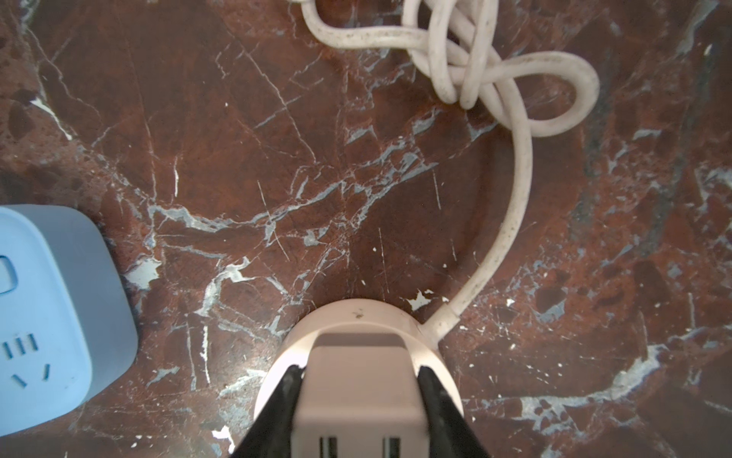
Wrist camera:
1. What's the z-distance of pixel (326, 133) from the camera? (in centimeters) No need to be exact. Number only.
14
2. Estimate the true distance between pixel (215, 412) and pixel (190, 258). (in centimeters) No need to be exact. Number only.
9
3. Depth reading at pixel (626, 340)? (in centimeters) No need to be exact. Number only.
15
4. Estimate the camera's range to pixel (215, 412). (in centimeters) No need to be exact. Number only.
15
5. Depth to pixel (190, 258), please. (in centimeters) No need to be exact. Number only.
15
